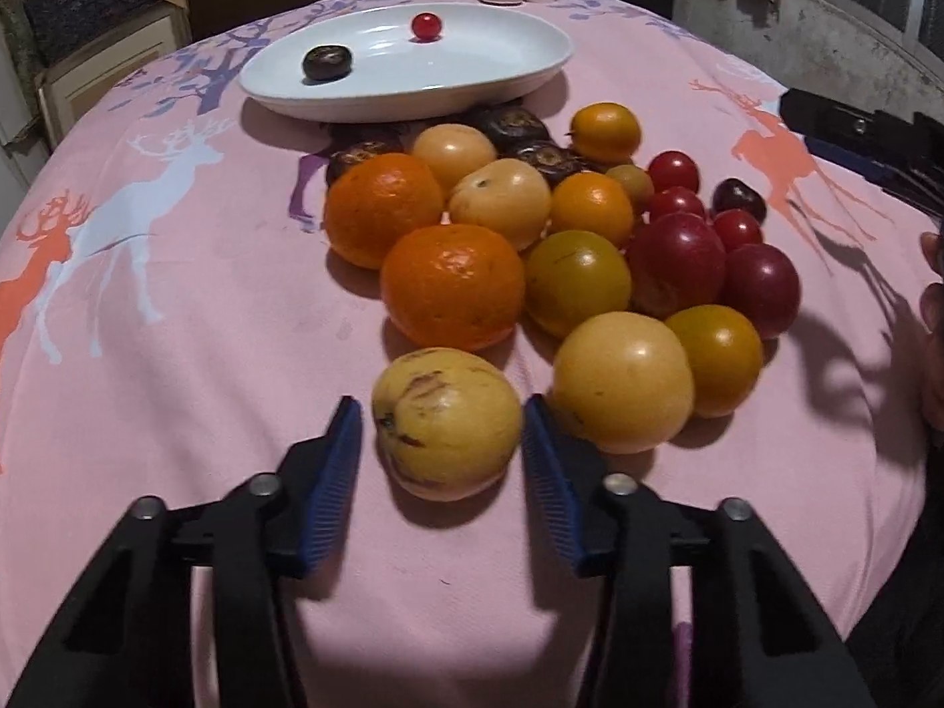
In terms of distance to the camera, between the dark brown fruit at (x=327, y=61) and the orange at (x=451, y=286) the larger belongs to the dark brown fruit.
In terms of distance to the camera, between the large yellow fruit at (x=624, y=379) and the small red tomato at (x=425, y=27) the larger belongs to the small red tomato.
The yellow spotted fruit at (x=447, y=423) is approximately 4 cm in width.
